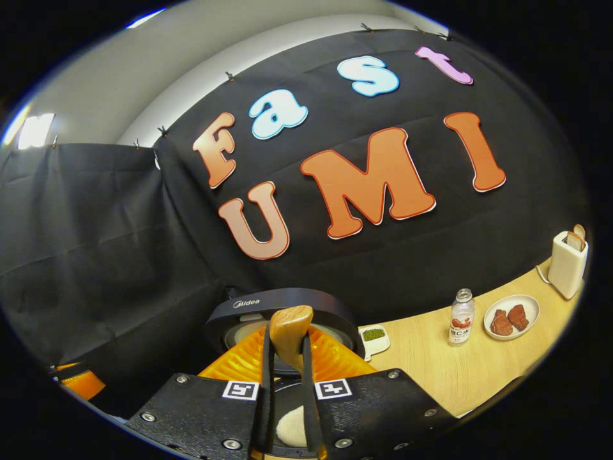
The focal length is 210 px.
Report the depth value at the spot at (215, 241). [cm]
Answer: around 89.7 cm
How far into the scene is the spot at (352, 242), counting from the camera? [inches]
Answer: around 26.0 in
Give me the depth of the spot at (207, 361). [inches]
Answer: around 24.6 in
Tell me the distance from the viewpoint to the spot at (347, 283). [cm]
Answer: around 69.9 cm
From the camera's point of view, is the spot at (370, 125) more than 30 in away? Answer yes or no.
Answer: no
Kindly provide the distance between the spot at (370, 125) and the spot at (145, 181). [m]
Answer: around 1.043 m
